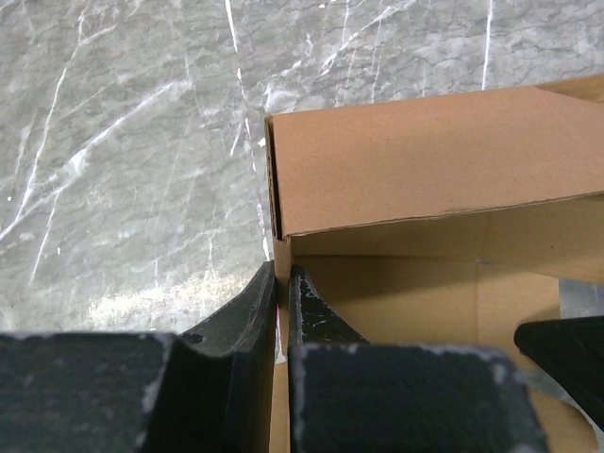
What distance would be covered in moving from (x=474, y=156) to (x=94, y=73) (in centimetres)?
25.6

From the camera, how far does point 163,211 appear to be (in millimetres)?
230

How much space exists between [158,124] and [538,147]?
0.22 metres

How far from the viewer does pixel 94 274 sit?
21.9 cm

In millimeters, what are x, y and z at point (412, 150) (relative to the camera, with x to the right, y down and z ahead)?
(40, -28, 132)

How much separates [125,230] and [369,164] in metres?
0.17

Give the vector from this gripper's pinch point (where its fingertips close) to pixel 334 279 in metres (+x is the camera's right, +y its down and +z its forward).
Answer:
(0.026, 0.012, 0.067)

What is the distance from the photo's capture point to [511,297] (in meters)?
0.21

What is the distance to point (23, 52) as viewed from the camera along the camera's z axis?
0.855 feet

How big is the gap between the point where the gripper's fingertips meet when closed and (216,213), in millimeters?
97

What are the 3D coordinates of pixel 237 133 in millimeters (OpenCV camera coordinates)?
(-42, -63, 245)

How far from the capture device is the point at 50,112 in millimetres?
248

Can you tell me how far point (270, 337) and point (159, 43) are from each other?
256 mm

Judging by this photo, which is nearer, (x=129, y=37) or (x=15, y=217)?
(x=15, y=217)

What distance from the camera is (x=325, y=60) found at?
261 mm

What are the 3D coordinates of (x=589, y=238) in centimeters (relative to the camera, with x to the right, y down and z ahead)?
(15.6, 0.5, 19.7)

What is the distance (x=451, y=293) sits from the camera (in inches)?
8.37

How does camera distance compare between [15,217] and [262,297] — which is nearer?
[262,297]

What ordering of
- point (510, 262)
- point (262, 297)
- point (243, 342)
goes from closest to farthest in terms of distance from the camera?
point (243, 342)
point (262, 297)
point (510, 262)

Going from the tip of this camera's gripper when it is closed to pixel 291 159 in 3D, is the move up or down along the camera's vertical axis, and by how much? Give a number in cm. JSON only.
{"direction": "up", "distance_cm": 4.2}

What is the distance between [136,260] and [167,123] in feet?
0.31

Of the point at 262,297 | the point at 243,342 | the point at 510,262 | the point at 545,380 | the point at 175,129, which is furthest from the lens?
the point at 175,129

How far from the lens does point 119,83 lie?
0.26 m

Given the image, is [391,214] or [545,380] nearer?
[391,214]

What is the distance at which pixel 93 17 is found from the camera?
0.27 metres

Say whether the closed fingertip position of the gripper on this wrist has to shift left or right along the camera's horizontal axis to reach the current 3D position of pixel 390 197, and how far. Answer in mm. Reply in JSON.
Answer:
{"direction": "right", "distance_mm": 35}

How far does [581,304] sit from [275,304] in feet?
0.69
